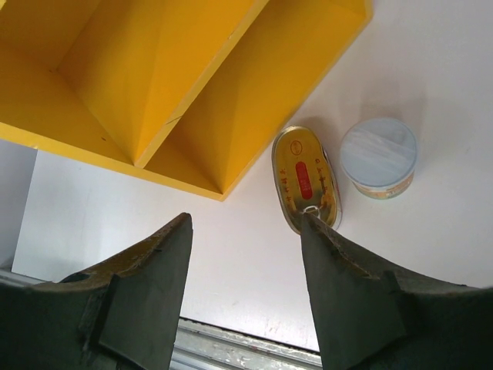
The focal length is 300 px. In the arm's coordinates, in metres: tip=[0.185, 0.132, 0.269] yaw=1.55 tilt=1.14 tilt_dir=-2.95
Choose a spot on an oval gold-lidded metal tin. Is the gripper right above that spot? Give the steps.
Oval gold-lidded metal tin: pixel (303, 175)
Going straight down, the gripper lands at: (333, 235)
Error right in the picture: about -0.028 m
Error up in the picture: about 0.074 m
Picture right, in the arm's axes = (cos(yaw), sin(yaw)) = (cos(1.55), sin(1.55)) = (0.021, 1.000)
Picture up, in the arm's axes = (-sin(yaw), cos(yaw)) = (-1.000, 0.021)
Move = error right * picture right + error up * picture up = -0.028 * (0.021, 1.000) + 0.074 * (-1.000, 0.021) = (-0.075, -0.026) m
Goal = tip + move = (0.185, 0.132) + (-0.075, -0.026) = (0.110, 0.106) m
Length of the move = sqrt((-0.075)^2 + (-0.026)^2) = 0.079 m
Lined up (within 0.02 m)? 0.079 >= 0.02, so no
